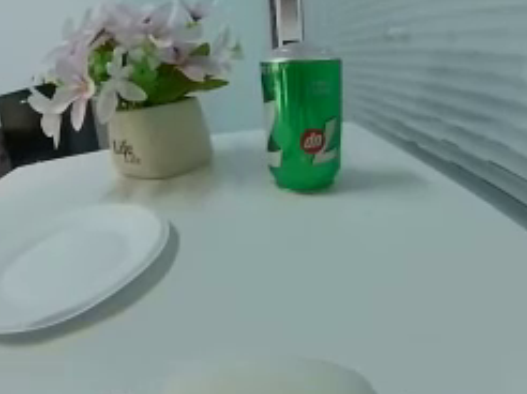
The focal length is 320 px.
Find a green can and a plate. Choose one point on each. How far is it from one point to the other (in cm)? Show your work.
Green can: pixel (300, 80), depth ≈ 22.3 cm
Plate: pixel (58, 270), depth ≈ 19.8 cm
Offset in the image plane ≈ 21.9 cm
Depth offset = 22.3 − 19.8 = 2.5 cm
Total distance = √(offset in the image plane² + depth offset²) = √(21.9² + 2.5²) = 22.0 cm
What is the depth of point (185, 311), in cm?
16.1
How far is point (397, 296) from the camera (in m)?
0.158
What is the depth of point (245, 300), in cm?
16.5
